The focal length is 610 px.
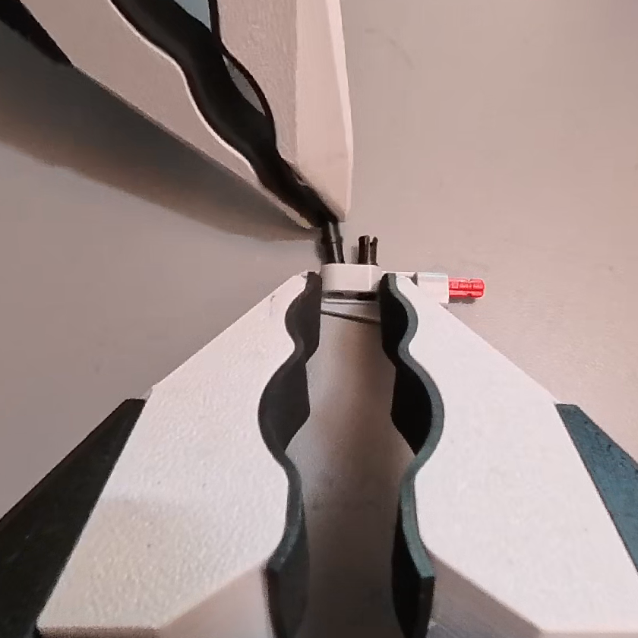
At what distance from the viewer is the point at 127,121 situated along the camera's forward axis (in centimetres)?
17.2

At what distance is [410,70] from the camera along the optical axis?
17.9 cm

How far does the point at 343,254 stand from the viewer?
0.524ft

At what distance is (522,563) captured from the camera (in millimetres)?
68

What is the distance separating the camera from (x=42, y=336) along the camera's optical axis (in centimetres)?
15.3

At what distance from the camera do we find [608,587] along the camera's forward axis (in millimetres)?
65

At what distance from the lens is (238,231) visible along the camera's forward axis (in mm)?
163

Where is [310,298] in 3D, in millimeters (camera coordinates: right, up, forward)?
(-1, 4, 126)

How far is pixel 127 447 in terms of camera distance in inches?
3.39

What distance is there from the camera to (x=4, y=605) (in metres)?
0.066
